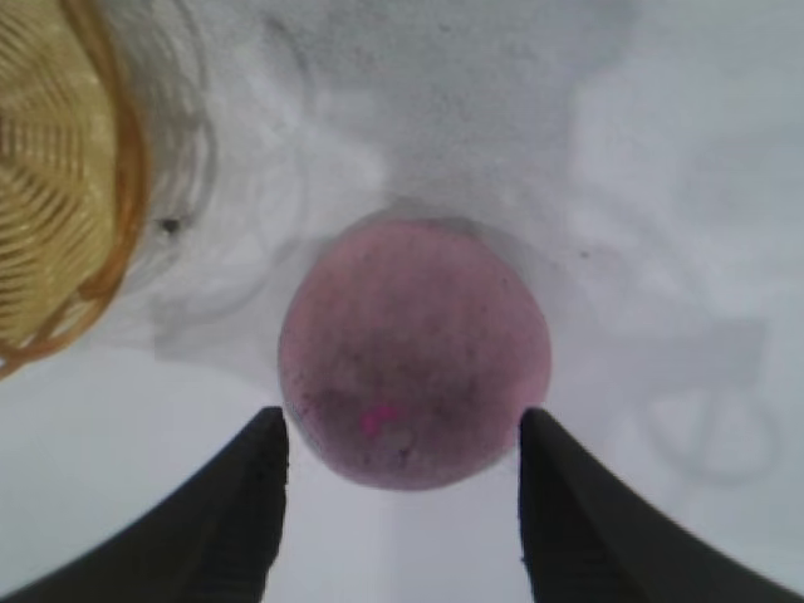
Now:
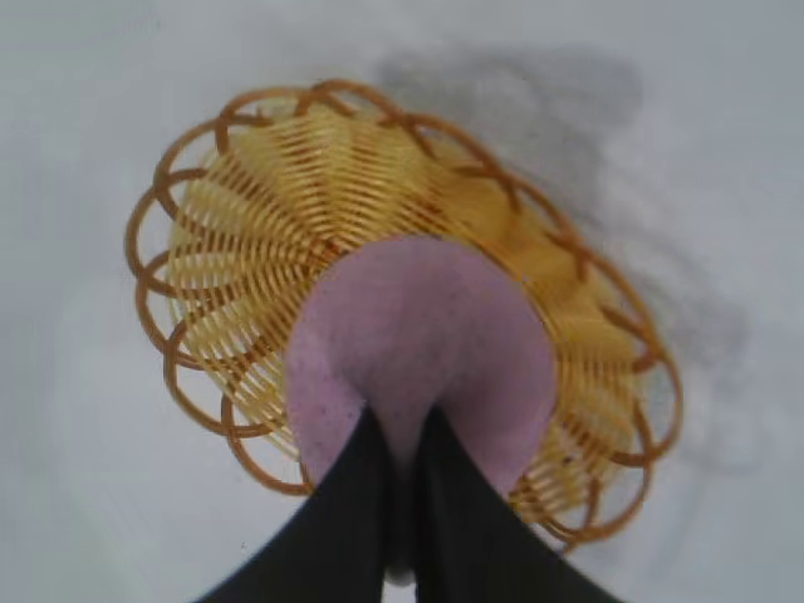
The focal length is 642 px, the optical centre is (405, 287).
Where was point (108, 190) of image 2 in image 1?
out of view
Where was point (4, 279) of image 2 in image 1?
out of view
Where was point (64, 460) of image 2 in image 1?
out of view
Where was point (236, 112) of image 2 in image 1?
out of view
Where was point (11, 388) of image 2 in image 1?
out of view
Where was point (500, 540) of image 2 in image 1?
on the gripper
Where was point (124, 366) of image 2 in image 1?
out of view
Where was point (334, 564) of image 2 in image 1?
on the gripper
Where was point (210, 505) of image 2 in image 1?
out of view
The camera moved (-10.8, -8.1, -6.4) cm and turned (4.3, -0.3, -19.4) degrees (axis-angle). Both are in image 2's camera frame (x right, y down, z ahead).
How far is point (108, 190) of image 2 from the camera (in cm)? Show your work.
In image 1: out of view, so can't triangulate
Depth by eye ≈ 24.9 cm
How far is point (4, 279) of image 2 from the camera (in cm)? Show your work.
In image 1: out of view, so can't triangulate
Depth by eye ≈ 26.5 cm
